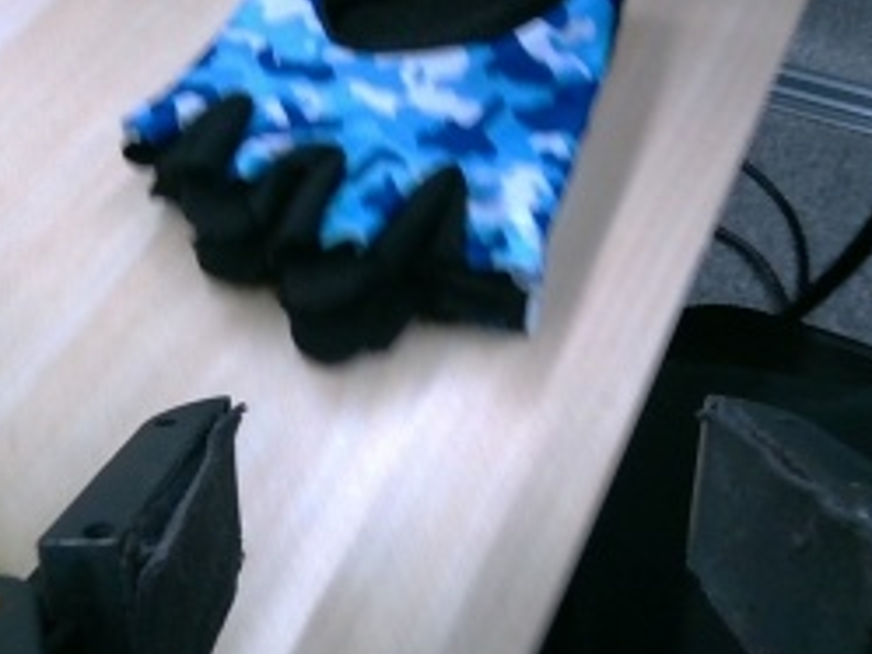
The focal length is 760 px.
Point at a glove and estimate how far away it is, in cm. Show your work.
Location: (358, 145)
Edge pixels: (148, 166), (572, 166)
Apparent size = 572 - 148 = 424 px
Physical size ~ 8.4 cm
Distance = focal length * physical size / apparent size = 760 * 8.4 / 424 = 15.1 cm
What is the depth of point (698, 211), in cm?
16.8
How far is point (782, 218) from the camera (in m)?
1.05
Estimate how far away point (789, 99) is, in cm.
117.2
